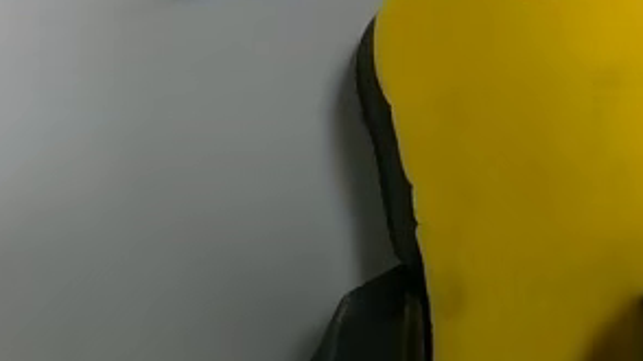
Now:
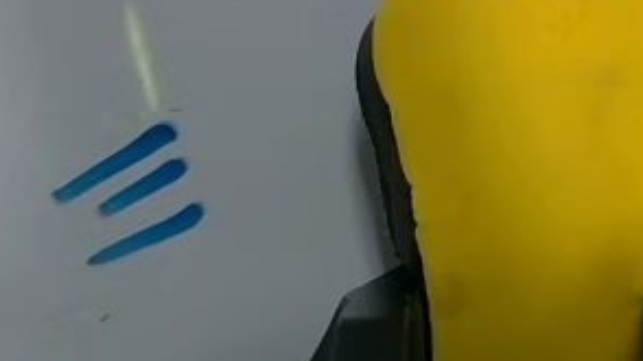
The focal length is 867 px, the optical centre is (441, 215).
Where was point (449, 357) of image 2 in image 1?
moved
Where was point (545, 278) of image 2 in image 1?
moved
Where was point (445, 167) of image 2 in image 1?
moved
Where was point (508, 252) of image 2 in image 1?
moved
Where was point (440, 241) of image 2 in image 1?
moved
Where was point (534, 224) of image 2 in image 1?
moved
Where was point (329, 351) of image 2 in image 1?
on the gripper
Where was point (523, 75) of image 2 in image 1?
moved
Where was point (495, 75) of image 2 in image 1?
moved
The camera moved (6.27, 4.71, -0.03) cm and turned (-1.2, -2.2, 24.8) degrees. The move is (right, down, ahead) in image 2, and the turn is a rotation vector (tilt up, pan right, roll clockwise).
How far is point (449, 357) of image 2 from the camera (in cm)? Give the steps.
In image 1: it moved, so can't triangulate
Depth ≈ 8.6 cm
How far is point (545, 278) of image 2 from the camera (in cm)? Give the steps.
In image 1: it moved, so can't triangulate
Depth ≈ 8.6 cm
